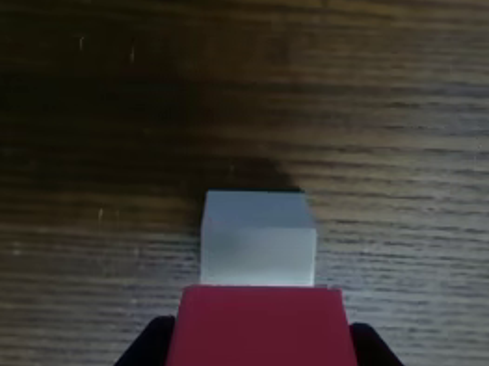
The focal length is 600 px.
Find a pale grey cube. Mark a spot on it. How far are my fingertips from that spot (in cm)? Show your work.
Where the fingertips would meet: pixel (257, 358), depth: about 9.7 cm
Pale grey cube: pixel (257, 222), depth: about 13.3 cm
Forward = object depth - fingertip depth = 13.3 - 9.7 = 3.6 cm
Right of the fingertips: about 0.0 cm
Down from the fingertips: about -1.7 cm
Total distance = sqrt(forward^2 + right^2 + down^2) = sqrt(3.6^2 + 0.0^2 + (-1.7)^2) = 4.0 cm
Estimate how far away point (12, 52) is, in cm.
15.0
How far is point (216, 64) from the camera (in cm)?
15.2
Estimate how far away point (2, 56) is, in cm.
15.0
